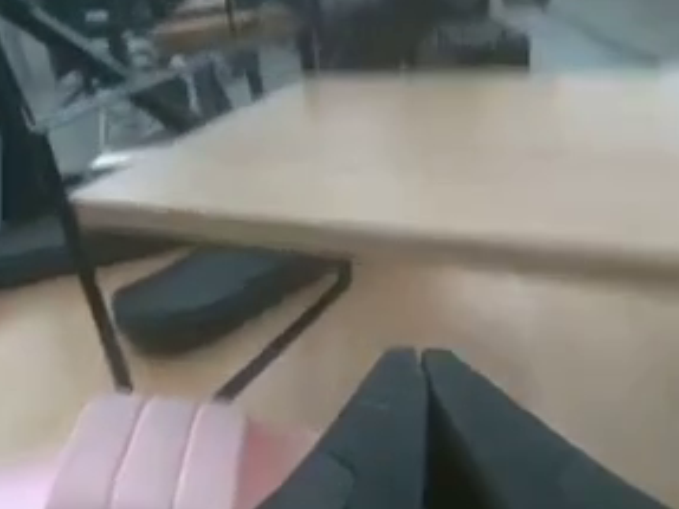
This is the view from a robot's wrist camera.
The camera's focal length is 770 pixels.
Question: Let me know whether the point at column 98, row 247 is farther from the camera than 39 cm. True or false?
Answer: true

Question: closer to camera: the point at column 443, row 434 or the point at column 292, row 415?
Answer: the point at column 443, row 434

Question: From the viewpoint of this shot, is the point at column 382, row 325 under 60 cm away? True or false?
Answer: true

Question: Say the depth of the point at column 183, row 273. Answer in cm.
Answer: 50.8 cm

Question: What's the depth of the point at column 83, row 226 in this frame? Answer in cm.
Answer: 33.4 cm

